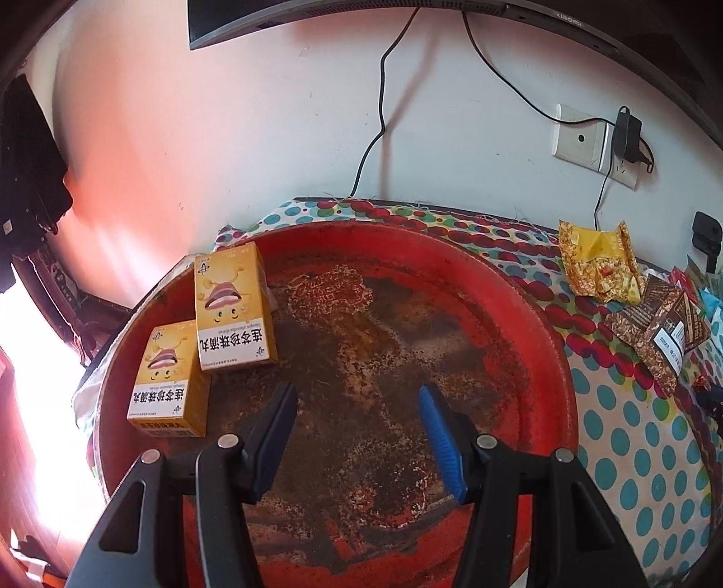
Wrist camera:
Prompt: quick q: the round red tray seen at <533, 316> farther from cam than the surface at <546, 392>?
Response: Yes

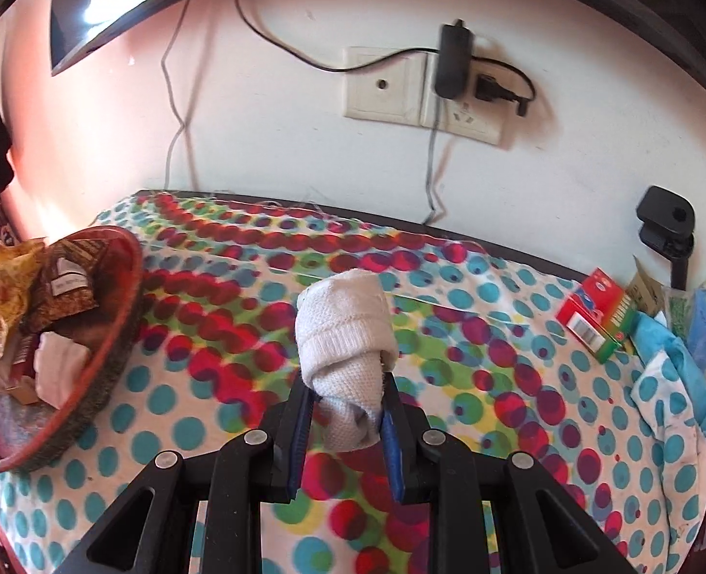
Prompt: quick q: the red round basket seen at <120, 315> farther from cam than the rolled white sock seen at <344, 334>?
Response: Yes

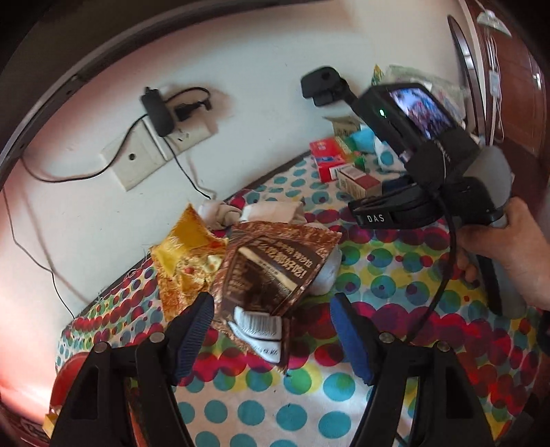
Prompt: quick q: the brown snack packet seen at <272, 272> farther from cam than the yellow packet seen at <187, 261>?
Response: No

